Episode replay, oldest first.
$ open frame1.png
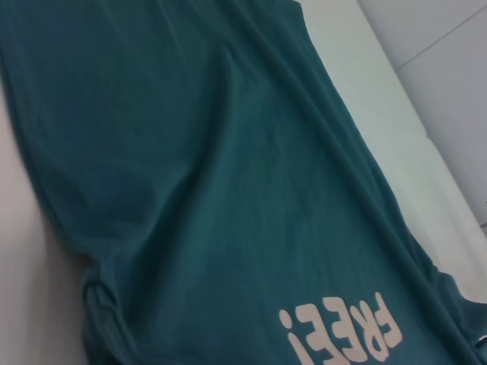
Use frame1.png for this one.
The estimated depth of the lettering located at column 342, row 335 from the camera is 0.361 m.
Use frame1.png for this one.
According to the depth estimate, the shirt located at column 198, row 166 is 0.326 m from the camera.
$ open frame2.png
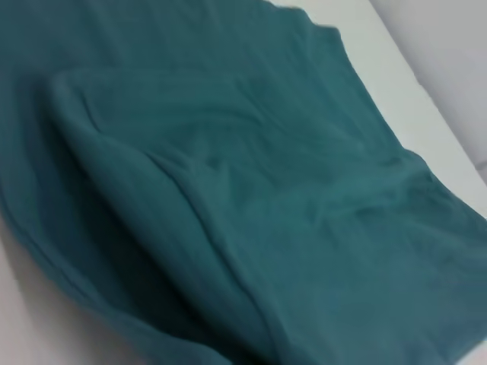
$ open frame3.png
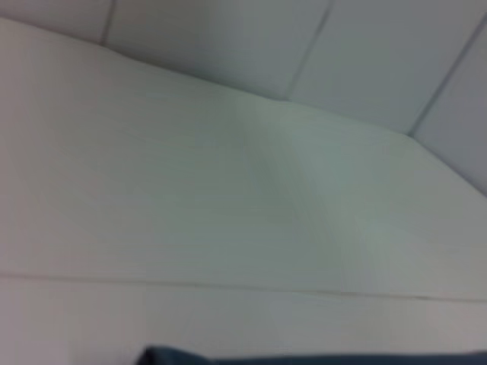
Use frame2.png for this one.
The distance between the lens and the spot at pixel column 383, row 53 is 0.832 m.
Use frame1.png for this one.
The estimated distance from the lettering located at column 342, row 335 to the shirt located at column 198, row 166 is 0.173 m.
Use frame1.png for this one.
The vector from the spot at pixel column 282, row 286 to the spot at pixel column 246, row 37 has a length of 0.289 m.
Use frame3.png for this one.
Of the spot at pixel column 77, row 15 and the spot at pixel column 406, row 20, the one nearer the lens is the spot at pixel column 77, row 15.
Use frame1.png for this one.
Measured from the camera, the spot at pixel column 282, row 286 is 0.336 m away.
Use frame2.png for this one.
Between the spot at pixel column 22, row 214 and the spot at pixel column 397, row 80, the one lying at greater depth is the spot at pixel column 397, row 80.
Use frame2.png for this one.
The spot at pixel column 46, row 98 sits 0.251 m from the camera.
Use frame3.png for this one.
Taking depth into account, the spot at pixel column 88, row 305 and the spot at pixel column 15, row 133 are 0.237 m apart.
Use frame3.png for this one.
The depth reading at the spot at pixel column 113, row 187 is 0.464 m.
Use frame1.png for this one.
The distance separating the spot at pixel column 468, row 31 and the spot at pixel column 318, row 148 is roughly 0.628 m.
